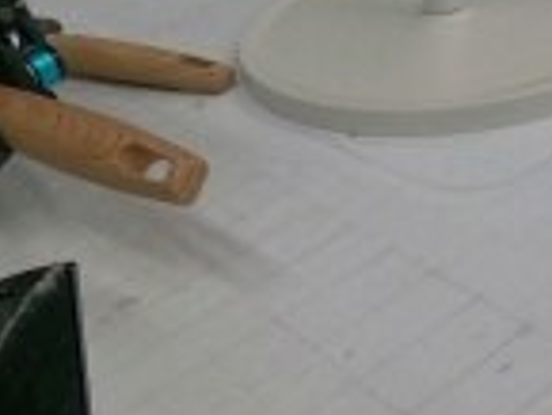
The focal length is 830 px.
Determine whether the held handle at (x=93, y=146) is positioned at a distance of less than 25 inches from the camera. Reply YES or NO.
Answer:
YES
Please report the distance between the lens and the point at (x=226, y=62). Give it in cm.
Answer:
Its depth is about 44.0 centimetres.
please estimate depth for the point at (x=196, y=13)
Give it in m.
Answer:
Depth: 0.516 metres.
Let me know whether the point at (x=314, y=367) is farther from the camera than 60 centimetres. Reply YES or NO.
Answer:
NO
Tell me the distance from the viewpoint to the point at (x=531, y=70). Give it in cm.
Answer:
Somewhere near 34.0 centimetres.
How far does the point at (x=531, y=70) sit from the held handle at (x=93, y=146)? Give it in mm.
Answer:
My estimate is 179 millimetres.
